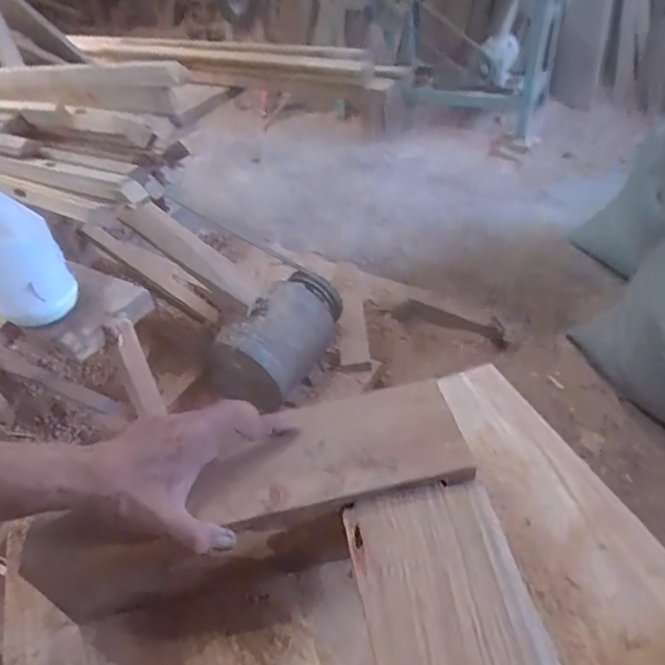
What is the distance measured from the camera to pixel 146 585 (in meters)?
0.454

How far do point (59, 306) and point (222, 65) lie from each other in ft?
3.668

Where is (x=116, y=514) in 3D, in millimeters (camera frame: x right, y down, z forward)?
(-159, 134, 401)

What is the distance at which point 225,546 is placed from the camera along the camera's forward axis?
1.374 ft

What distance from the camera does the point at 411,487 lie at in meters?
0.432

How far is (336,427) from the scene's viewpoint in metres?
0.480

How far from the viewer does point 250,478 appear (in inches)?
17.45

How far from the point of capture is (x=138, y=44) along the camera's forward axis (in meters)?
1.867

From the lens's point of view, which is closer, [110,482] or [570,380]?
[110,482]

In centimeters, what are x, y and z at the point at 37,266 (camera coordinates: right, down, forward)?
(-54.2, -12.0, 100.6)

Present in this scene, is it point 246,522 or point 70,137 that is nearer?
point 246,522

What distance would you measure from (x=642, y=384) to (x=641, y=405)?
57 mm

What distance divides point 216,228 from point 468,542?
1.753 meters

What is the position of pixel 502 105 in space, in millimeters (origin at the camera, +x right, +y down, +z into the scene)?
(770, -1031, 2569)

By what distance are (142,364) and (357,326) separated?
0.835 metres

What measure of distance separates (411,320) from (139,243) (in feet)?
2.891

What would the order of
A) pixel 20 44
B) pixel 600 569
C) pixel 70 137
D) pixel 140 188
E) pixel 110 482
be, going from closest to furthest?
1. pixel 110 482
2. pixel 600 569
3. pixel 140 188
4. pixel 70 137
5. pixel 20 44

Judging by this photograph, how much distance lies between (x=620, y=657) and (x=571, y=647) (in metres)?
0.033

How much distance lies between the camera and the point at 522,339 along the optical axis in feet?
5.784

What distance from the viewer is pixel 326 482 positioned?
1.431ft

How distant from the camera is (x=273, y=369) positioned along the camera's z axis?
1471 mm

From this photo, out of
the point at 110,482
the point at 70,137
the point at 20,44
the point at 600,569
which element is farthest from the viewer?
the point at 20,44

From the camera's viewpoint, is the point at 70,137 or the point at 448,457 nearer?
the point at 448,457
